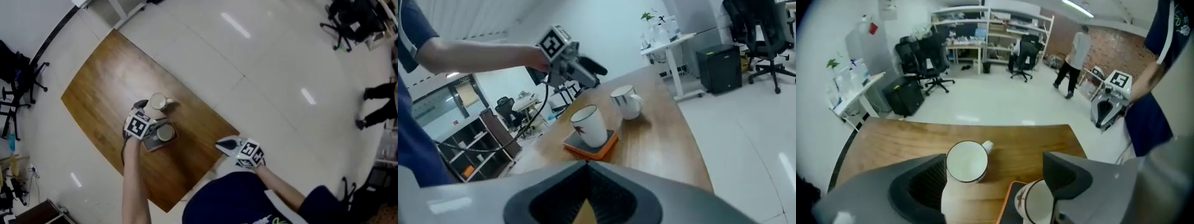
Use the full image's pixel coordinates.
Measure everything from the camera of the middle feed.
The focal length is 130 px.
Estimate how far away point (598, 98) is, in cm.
76.0
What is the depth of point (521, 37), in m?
3.27
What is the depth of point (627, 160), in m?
0.26
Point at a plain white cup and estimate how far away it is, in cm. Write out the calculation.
Location: (626, 99)
Endpoints: (619, 107), (638, 95)
Size in the image = √((638 − 619)² + (107 − 95)²) = 22 px
Actual size ≈ 6.3 cm
Distance from the camera = focal length × actual size / size in the image = 130 × 6.3 / 22 = 37.2 cm
